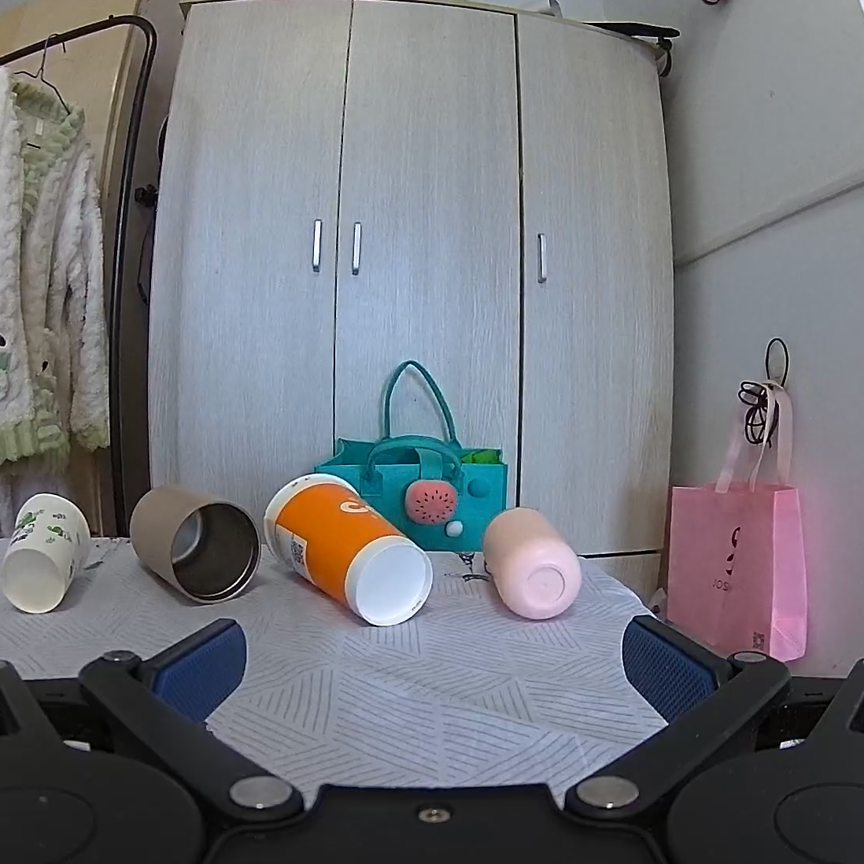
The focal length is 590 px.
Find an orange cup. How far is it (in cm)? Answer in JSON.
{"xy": [317, 526], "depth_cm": 41.1}
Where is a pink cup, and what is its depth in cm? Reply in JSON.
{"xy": [536, 572], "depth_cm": 38.5}
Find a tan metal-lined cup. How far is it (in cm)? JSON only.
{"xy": [199, 544], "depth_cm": 45.0}
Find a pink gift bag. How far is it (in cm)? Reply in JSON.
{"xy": [737, 551], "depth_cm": 82.8}
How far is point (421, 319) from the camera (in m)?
1.047
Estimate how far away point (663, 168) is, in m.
1.078
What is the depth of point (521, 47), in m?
0.977
